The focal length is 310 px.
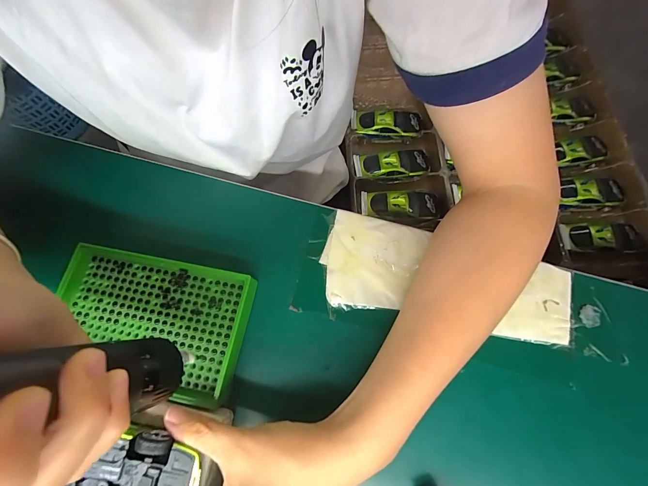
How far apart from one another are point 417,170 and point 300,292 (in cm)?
36.7

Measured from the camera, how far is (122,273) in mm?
239

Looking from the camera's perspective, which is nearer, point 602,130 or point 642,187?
point 642,187

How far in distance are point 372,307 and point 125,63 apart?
231mm

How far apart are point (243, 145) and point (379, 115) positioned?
1.160ft

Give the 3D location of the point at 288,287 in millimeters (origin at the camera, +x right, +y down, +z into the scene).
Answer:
(-28, 36, 246)

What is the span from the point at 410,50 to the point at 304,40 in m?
0.064

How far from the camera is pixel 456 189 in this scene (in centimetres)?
49.3

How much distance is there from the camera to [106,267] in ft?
0.791

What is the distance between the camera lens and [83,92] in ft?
0.640

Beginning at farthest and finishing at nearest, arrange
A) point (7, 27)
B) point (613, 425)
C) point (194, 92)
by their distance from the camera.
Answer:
point (613, 425), point (194, 92), point (7, 27)

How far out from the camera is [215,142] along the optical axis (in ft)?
0.815

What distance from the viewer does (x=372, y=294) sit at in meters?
0.242

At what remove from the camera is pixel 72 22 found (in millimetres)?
169

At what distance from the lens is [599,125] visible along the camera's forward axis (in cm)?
53.9

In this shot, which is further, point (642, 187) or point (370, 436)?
point (642, 187)

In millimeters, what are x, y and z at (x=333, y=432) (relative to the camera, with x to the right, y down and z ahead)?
(5, 106, 173)

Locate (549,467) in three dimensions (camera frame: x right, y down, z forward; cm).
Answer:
(26.9, 26.8, 36.8)

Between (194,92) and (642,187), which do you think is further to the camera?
(642,187)

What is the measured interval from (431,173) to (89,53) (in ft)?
1.489

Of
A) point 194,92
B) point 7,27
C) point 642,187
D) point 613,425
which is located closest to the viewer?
point 7,27

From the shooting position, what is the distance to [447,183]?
0.490 metres

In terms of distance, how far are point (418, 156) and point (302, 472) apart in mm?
477
